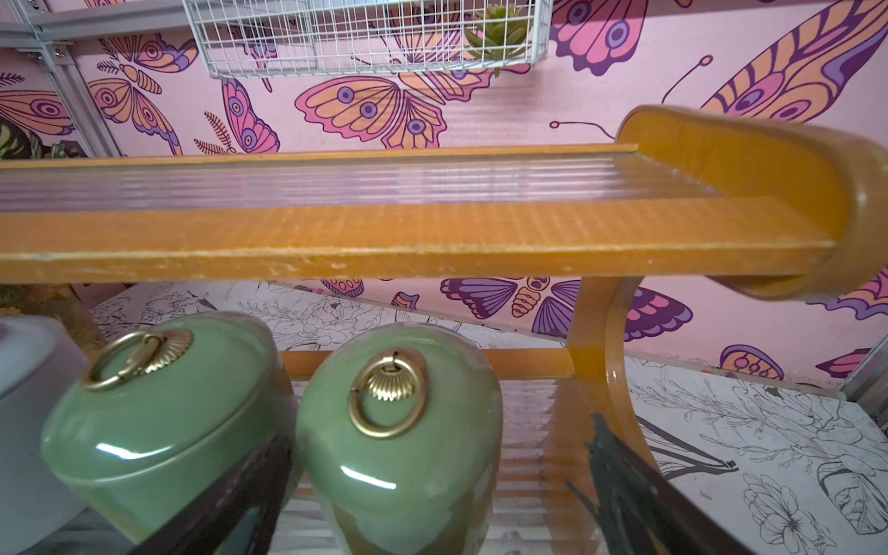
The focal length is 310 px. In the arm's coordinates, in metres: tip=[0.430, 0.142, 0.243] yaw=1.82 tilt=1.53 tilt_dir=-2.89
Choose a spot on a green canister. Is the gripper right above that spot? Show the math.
Green canister: at (399, 428)
Going straight down, the gripper lands at: (438, 450)
Offset right in the image ≈ -0.012 m
Offset up in the image ≈ 0.002 m
Image right, in the arm's axes = (cos(yaw), sin(yaw)) = (cos(1.82), sin(1.82)) = (-0.247, 0.969)
Image up, in the arm's axes = (-sin(yaw), cos(yaw)) = (-0.969, -0.247)
Move = offset right × image right + offset up × image up = -0.012 × (-0.247, 0.969) + 0.002 × (-0.969, -0.247) = (0.001, -0.012) m
New position = tip + move = (0.430, 0.142) + (0.001, -0.012) = (0.431, 0.130) m
Distance to move = √(0.001² + (-0.012)²) = 0.012 m
Lined up (within 0.02 m)? 0.012 < 0.02, so yes
